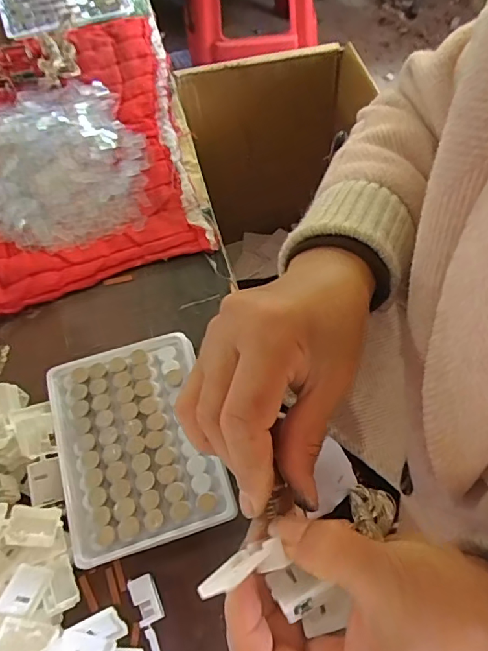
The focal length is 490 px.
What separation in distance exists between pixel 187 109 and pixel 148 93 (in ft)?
1.403

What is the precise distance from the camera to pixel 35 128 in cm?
44.9

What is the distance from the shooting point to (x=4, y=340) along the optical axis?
37.8 cm

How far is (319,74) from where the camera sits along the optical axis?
893 millimetres

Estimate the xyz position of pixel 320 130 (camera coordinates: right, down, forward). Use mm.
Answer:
(161, -397, 1016)

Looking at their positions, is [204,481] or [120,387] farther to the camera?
[120,387]

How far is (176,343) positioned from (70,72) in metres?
0.322

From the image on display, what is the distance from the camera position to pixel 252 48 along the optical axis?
1.464 meters

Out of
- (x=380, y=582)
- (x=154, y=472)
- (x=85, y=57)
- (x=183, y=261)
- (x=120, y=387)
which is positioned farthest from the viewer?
(x=85, y=57)

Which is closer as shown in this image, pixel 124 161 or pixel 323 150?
pixel 124 161

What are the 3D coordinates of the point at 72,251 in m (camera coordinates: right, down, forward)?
(-0.133, -0.057, 0.403)

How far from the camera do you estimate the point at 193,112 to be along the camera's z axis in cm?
88.4

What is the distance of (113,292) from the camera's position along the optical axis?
390 millimetres

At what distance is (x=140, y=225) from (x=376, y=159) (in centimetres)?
19.9

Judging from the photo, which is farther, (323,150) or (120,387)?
(323,150)

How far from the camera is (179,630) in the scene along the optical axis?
27.3cm

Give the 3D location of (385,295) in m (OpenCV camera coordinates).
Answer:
(0.082, -0.017, 0.275)

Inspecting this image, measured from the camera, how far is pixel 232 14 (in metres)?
1.658

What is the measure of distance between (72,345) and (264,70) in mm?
691

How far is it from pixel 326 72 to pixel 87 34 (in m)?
0.503

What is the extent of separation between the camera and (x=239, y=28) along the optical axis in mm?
1692

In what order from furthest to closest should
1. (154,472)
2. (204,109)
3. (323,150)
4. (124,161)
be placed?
(323,150) → (204,109) → (124,161) → (154,472)

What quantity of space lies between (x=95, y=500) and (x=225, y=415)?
14.2cm
